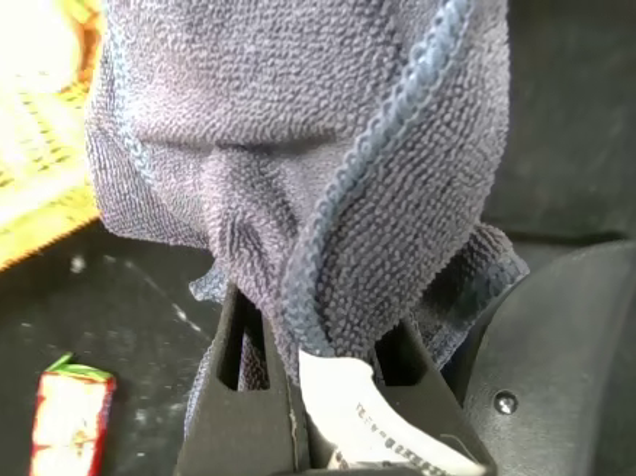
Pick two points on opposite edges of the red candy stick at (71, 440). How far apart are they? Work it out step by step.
True span ≈ 3.3 cm
Opposite edges: (32, 435), (104, 445)
Apparent span = √((104 - 32)² + (445 - 435)²) = 73 px
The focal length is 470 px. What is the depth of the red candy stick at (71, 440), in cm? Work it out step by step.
Distance = focal length × true span / apparent span = 470 × 3.3 / 73 = 21.2 cm
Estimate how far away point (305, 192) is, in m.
0.07
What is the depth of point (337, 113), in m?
0.07
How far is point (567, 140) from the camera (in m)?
0.24
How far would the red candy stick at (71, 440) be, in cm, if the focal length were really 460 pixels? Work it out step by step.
Distance = focal length × true span / apparent span = 460 × 3.3 / 73 = 20.8 cm
